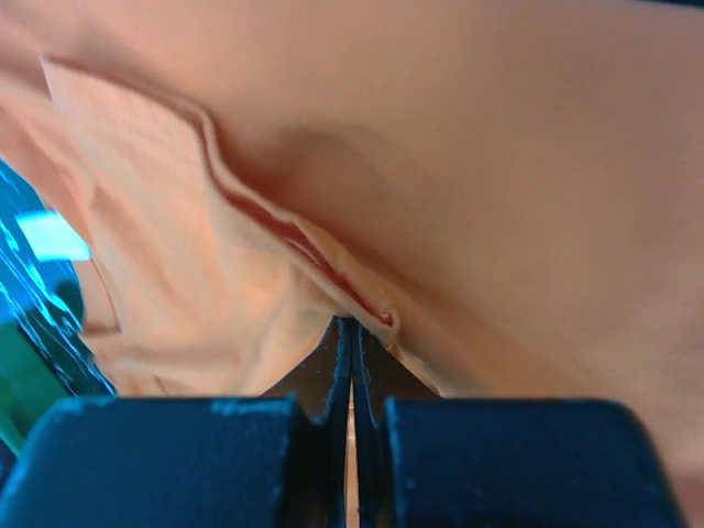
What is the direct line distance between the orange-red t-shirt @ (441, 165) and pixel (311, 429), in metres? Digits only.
0.092
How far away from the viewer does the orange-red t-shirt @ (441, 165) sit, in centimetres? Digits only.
11.8
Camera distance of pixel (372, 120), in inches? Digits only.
4.8
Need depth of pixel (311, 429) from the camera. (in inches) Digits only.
1.7
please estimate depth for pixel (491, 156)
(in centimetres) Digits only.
11.2
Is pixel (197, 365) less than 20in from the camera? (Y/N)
Y
